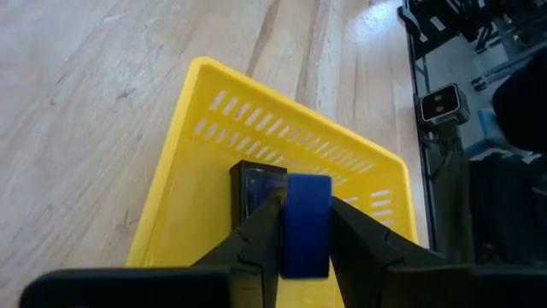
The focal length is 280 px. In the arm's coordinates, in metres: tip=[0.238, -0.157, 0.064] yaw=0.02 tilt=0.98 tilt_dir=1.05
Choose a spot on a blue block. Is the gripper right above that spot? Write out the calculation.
Blue block: at (305, 224)
Where the gripper would land: (217, 233)
Offset right in the picture ≈ -0.008 m (measured parallel to the ground, though from here the point appears right of the landing spot)
Offset up in the picture ≈ -0.011 m (measured parallel to the ground, though from here the point appears above the landing spot)
Picture right, in the arm's axes = (cos(yaw), sin(yaw)) = (cos(0.02), sin(0.02)) = (1.000, 0.020)
Picture up, in the arm's axes = (-sin(yaw), cos(yaw)) = (-0.020, 1.000)
Move = offset right × picture right + offset up × picture up = -0.008 × (1.000, 0.020) + (-0.011) × (-0.020, 1.000) = (-0.008, -0.011) m
New position = tip + move = (0.238, -0.157) + (-0.008, -0.011) = (0.230, -0.168) m
Distance to move = √((-0.008)² + (-0.011)²) = 0.014 m
Lined up (within 0.02 m)? 0.014 < 0.02, so yes
